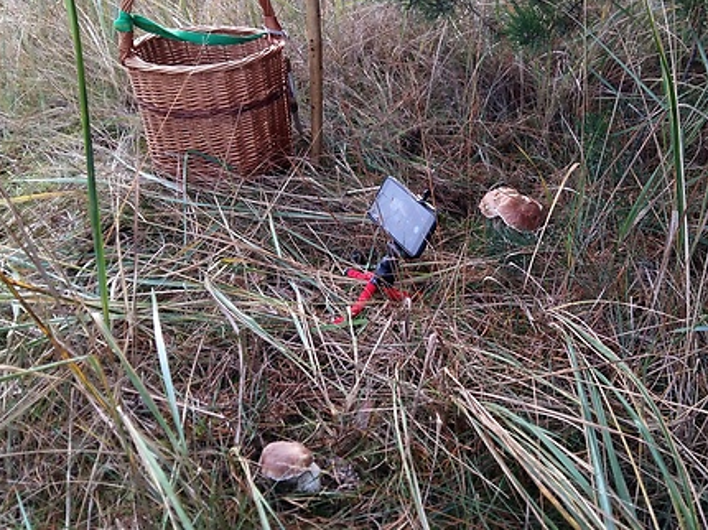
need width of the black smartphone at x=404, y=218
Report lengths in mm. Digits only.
86
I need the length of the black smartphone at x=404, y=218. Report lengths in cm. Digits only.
13.8
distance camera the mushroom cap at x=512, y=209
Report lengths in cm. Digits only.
217.3
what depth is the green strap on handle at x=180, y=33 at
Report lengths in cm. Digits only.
244.3
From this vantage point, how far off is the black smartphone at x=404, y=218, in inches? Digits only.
87.2
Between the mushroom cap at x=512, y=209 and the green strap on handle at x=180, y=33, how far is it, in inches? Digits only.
30.8
